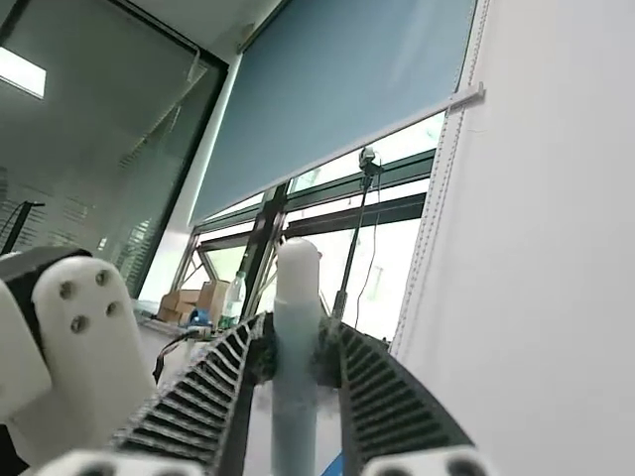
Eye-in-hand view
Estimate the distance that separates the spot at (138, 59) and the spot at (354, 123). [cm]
182.8
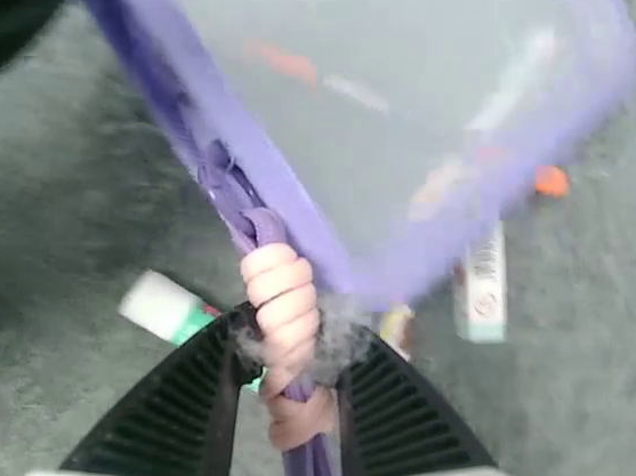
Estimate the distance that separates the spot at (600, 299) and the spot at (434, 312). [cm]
8.6
